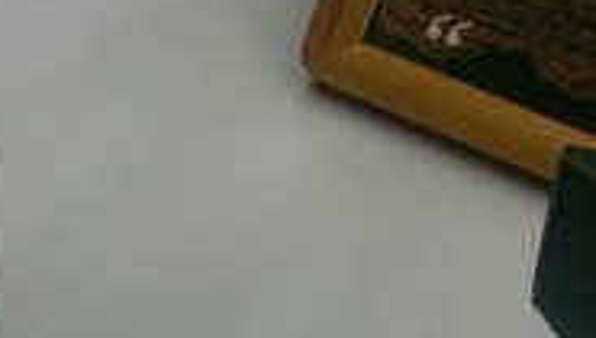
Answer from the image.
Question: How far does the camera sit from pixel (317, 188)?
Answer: roughly 0.188 m

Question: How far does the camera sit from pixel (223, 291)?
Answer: roughly 0.157 m

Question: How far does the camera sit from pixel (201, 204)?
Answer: roughly 0.175 m

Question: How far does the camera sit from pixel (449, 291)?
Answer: roughly 0.172 m

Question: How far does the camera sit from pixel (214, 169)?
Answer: roughly 0.185 m

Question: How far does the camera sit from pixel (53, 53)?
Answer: roughly 0.206 m

